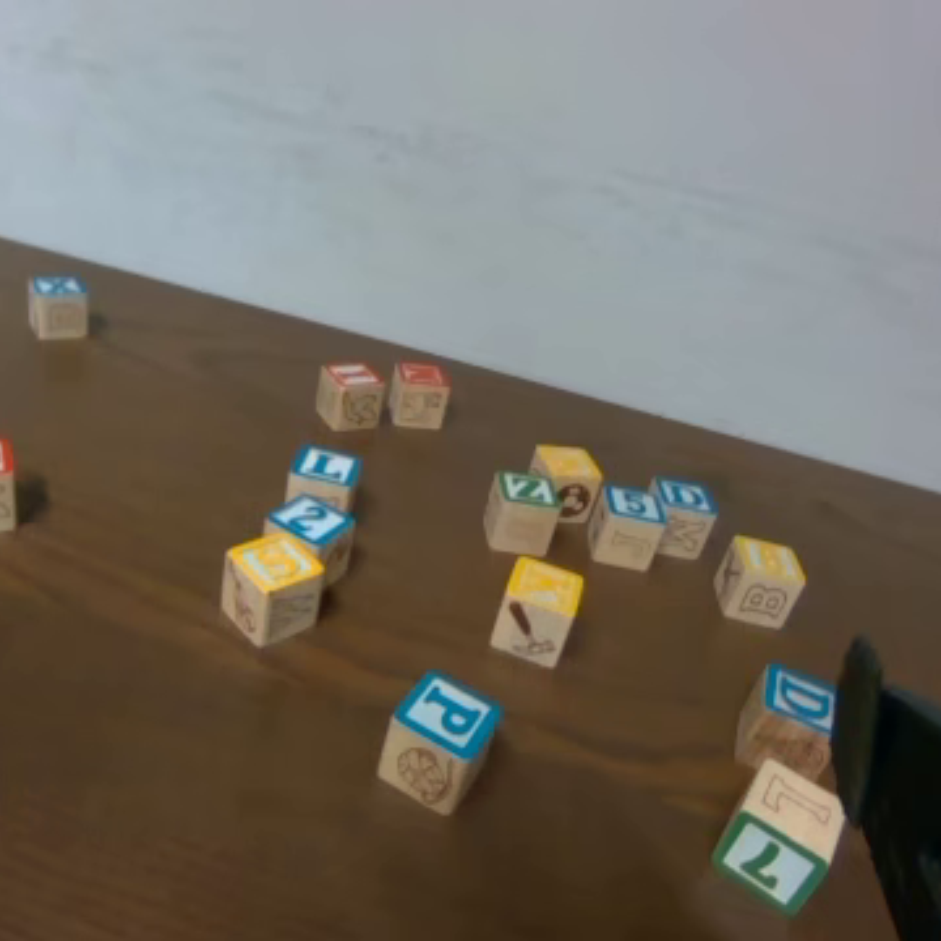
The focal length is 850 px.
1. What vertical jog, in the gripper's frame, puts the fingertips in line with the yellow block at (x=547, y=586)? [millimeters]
Down 124 mm
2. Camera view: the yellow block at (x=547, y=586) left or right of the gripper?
Right
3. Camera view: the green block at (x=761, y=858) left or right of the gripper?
Right
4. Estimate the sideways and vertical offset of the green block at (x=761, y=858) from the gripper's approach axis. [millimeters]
Right 119 mm, down 165 mm
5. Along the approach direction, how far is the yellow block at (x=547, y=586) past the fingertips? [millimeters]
Approximately 235 mm
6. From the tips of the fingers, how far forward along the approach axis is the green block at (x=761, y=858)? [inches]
Approximately 5.1 in
